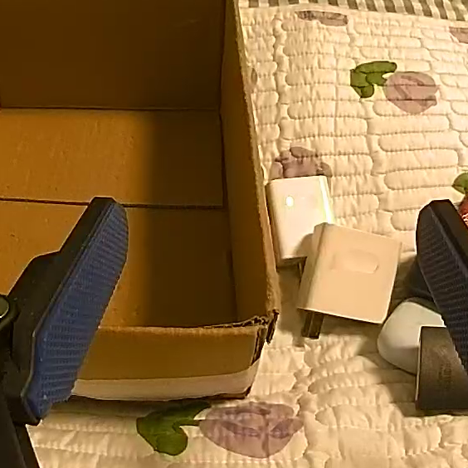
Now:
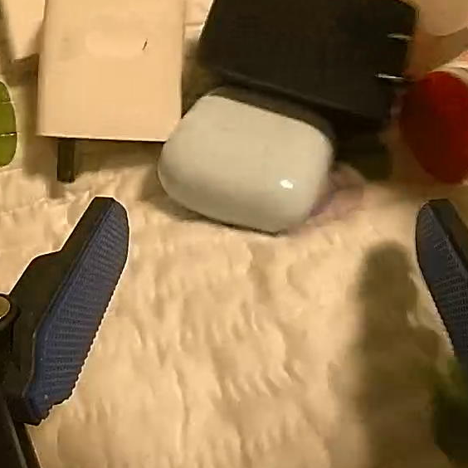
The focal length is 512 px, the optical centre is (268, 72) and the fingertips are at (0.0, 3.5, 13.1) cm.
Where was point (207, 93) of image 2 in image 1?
[406, 299]
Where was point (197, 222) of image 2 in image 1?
[394, 370]
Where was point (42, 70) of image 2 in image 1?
[311, 271]
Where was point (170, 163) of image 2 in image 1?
[387, 339]
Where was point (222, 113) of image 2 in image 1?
[420, 314]
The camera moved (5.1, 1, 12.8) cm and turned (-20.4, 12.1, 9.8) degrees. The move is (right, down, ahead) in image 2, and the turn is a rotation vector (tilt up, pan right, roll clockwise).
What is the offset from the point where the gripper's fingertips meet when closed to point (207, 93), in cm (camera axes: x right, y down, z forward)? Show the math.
Same point in image 1: (406, 299)
Lens distortion: too large to triangulate
Depth ≈ 16.6 cm
Right of the camera = (x - centre x) * depth / focal length = (207 - 268) * 16.6 / 512 = -2.0 cm
Down from the camera = (y - centre y) * depth / focal length = (93 - 72) * 16.6 / 512 = 0.7 cm
From the fingertips = (right, down, depth) - fingertips = (-2.0, 0.7, 16.6) - (0.0, 3.5, 13.1) = (-2.0, -2.8, 3.5) cm
If I closed now, would that point be between the fingertips? no
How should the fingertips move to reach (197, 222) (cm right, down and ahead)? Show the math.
Same point in image 1: (394, 370)
Lens distortion: too large to triangulate
Depth ≈ 14.3 cm
Right of the camera ≈ -2.1 cm
Down from the camera ≈ 4.4 cm
From the fingertips = (right, down, depth) - fingertips = (-2.1, 4.4, 14.3) - (0.0, 3.5, 13.1) = (-2.1, 0.9, 1.2) cm
If I closed now, would that point be between the fingertips? maybe
